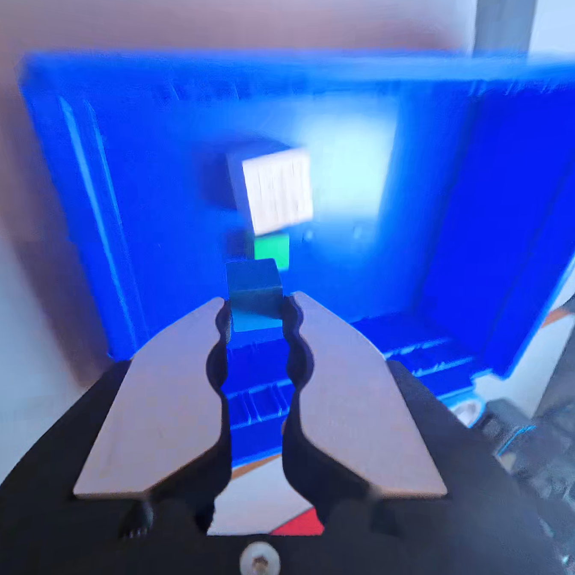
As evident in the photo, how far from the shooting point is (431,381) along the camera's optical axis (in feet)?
0.921

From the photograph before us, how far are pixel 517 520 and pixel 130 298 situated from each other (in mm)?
206

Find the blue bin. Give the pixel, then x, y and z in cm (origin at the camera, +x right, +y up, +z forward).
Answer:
[449,197], at (13.3, 7.1, 31.2)

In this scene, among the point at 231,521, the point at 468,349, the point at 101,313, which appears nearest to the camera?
the point at 101,313

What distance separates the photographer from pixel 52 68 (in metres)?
0.124

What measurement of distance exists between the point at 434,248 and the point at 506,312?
0.273ft

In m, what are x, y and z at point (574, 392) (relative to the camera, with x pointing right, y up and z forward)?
(2.178, -0.843, 2.758)

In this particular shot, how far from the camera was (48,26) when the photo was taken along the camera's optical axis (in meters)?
0.166

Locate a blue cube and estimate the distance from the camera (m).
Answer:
(254,297), 0.127 m

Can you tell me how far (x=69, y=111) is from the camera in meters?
0.142

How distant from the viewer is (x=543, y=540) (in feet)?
0.182

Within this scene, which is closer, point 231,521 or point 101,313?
point 101,313

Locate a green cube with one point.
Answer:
[271,252]

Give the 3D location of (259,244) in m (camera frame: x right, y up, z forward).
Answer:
(-0.020, 0.025, 0.228)

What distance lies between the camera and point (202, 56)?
0.113 m

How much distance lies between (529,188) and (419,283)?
0.117m

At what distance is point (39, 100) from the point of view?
13.6cm

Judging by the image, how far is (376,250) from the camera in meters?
0.307

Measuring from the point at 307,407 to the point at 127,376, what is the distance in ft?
0.152

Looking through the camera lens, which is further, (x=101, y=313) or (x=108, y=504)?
(x=101, y=313)

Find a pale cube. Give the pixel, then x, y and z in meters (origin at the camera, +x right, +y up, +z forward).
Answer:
[278,191], at (-0.007, 0.052, 0.203)
